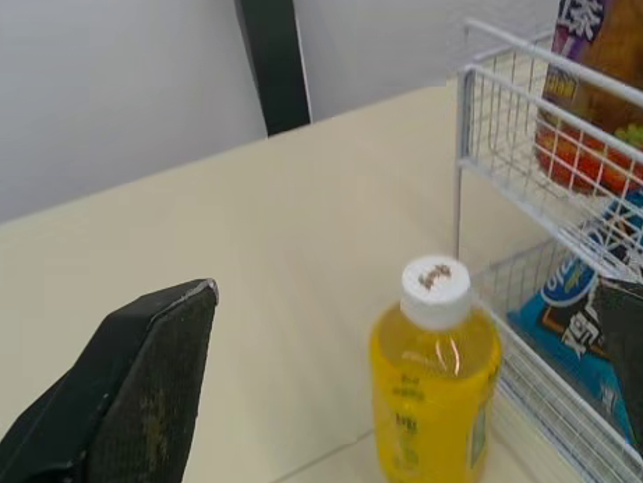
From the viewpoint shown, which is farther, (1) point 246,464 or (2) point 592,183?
(1) point 246,464

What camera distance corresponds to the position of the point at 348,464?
33.3 cm

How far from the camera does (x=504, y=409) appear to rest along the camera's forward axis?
1.119 ft

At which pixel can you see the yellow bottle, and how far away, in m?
[433, 390], 0.239 m

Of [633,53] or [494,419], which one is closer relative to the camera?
[633,53]

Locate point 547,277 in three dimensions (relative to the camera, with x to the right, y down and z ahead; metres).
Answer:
(0.168, 0.026, 0.395)

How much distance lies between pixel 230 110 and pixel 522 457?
0.589 metres

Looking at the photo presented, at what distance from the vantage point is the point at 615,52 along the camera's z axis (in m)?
0.231

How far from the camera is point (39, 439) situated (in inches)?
2.39

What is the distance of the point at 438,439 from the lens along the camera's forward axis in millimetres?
256

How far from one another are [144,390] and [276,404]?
1.034 ft

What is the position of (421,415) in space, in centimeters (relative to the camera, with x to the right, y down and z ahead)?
(4.6, 7.9, 24.6)

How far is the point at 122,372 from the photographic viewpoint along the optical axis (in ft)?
0.223

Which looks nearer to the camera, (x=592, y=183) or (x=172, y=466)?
(x=172, y=466)

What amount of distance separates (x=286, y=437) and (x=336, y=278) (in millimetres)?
145

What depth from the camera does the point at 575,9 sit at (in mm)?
236

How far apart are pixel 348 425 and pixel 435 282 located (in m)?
0.163

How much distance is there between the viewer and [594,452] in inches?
11.81
